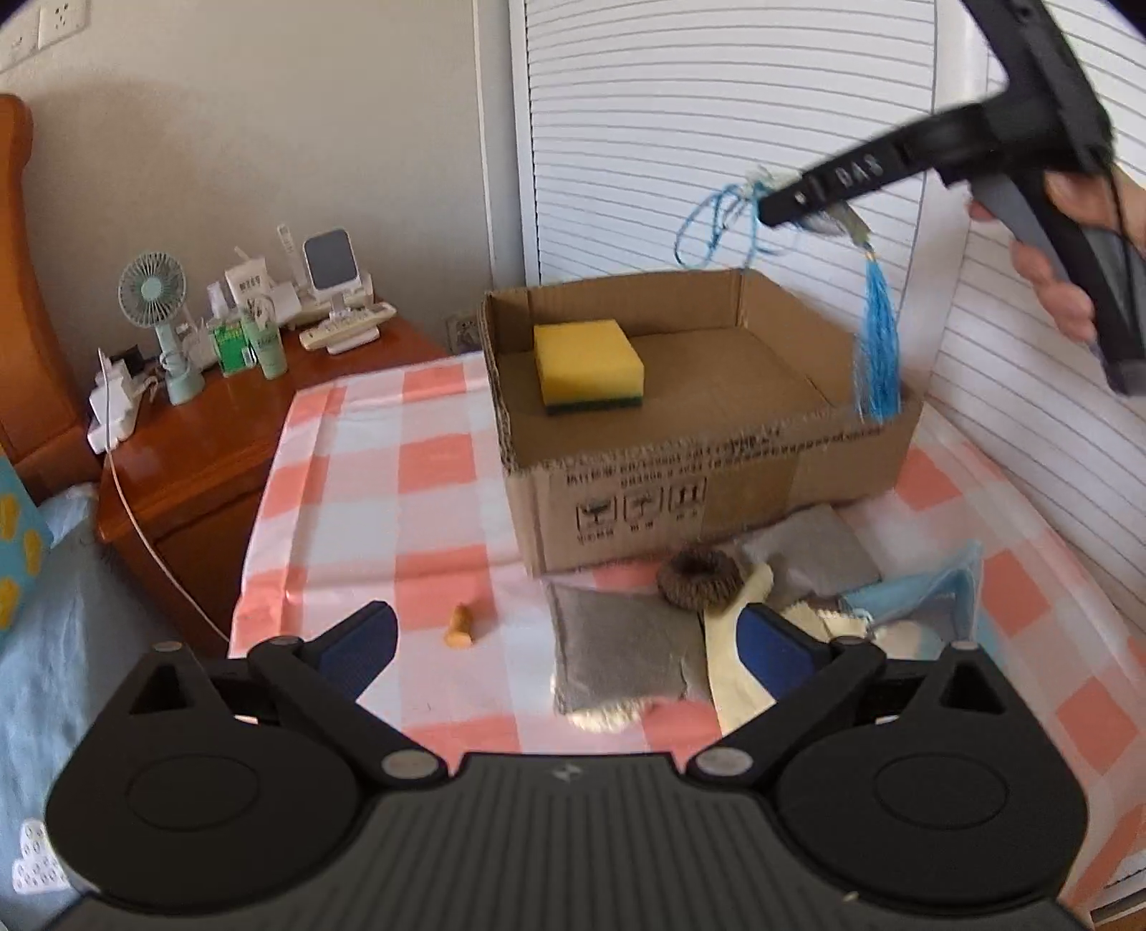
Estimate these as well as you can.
Camera distance of the grey cloth at <817, 552> in millimeters? Return JSON. -> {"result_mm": 263}
Do you know how wide the yellow sponge at <588, 366> is in millimeters? Return JSON. -> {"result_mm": 71}
Figure out whether the light blue cloth at <925, 595> or the nightstand at <208, 430> is nearer the camera. Return JSON. -> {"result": "light blue cloth"}
So how far is the grey cloth at <817, 552> from the nightstand at <208, 430> in millimeters? Return JSON. -> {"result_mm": 615}
Tell me how far it is between the yellow sponge at <588, 366> and the brown scrunchie at <699, 577>. [millimeters] Return JSON. -> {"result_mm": 169}
In the actual world, the light blue cloth at <925, 595> is how far from the open cardboard box at <688, 488> in millimeters? Return JSON. -> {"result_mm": 137}
